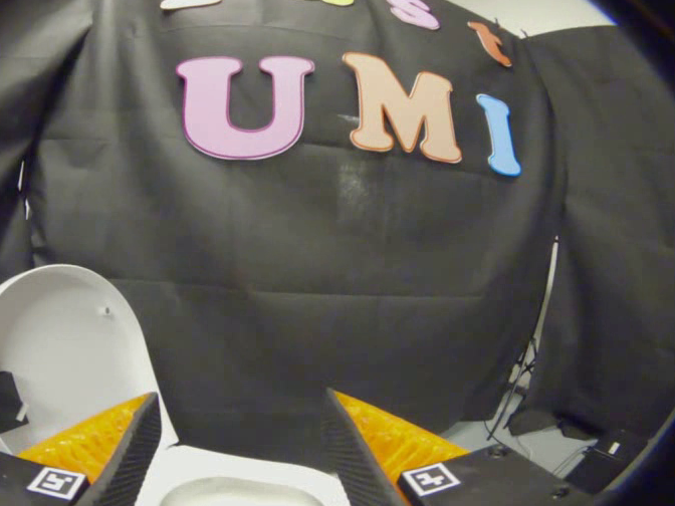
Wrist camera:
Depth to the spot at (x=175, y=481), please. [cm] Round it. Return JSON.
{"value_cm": 34}

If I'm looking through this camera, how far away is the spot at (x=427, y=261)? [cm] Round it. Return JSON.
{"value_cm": 83}

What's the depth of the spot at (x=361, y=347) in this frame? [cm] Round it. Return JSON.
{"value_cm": 80}

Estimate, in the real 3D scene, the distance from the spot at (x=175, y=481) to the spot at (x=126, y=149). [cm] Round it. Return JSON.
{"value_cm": 76}

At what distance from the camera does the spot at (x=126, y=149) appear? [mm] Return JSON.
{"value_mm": 585}

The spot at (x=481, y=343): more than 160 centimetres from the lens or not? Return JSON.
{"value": false}

